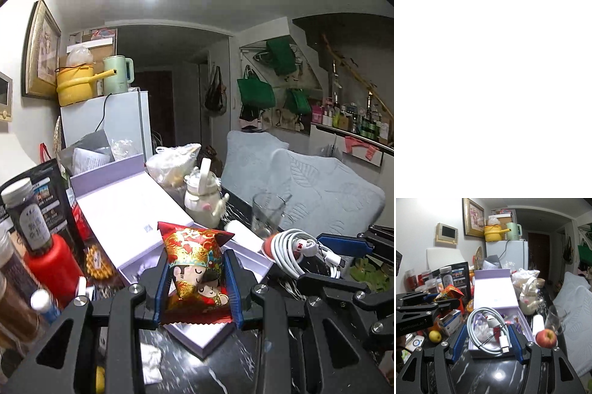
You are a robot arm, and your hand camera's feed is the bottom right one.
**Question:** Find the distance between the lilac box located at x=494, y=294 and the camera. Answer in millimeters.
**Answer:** 495 mm.

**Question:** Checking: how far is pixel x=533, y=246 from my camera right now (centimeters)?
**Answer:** 308.7 cm.

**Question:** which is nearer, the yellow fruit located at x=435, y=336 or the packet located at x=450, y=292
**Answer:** The packet.

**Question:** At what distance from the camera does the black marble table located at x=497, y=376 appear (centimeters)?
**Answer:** 20.7 cm.

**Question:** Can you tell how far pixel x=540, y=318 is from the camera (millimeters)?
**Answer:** 402 mm.

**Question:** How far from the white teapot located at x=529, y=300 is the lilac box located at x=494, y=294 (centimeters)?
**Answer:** 18.3 cm.

